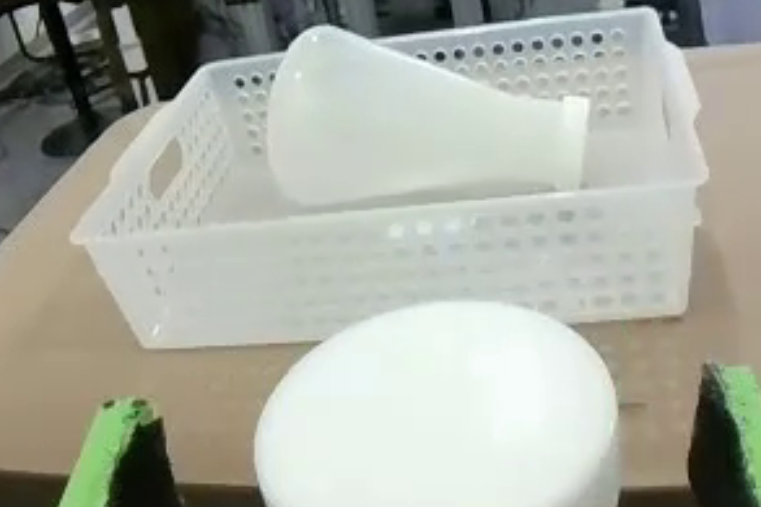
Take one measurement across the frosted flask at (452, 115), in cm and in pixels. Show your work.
Actual span ≈ 16.7 cm
Edge pixels: (268, 115), (588, 115)
Apparent span = 588 − 268 = 320 px
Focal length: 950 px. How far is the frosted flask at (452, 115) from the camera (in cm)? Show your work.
Depth = focal length × actual span / apparent span = 950 × 16.7 / 320 = 49.6 cm
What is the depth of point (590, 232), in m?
0.38
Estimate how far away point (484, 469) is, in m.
0.11
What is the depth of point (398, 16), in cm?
263.5
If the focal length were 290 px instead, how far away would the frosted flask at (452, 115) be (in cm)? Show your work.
Depth = focal length × actual span / apparent span = 290 × 16.7 / 320 = 15.1 cm
